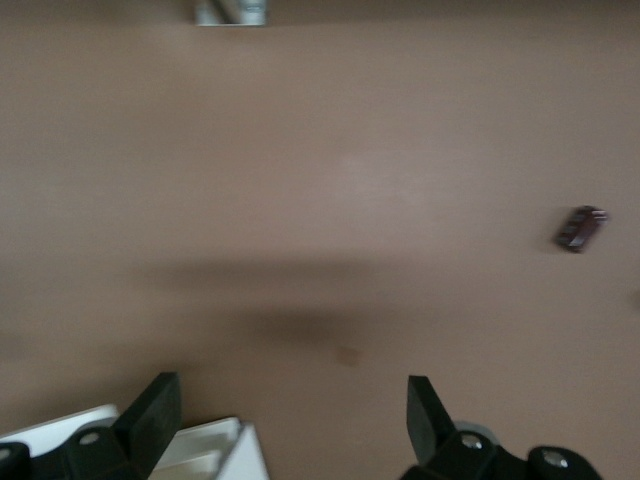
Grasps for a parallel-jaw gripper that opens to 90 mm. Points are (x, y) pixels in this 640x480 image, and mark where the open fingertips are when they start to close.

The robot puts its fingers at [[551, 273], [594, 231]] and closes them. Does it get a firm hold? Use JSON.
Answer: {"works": false, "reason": "finger_hits_object"}

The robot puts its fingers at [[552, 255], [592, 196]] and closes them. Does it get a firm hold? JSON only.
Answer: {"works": true}

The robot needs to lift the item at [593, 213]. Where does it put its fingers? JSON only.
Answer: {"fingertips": [[558, 217], [593, 238]]}

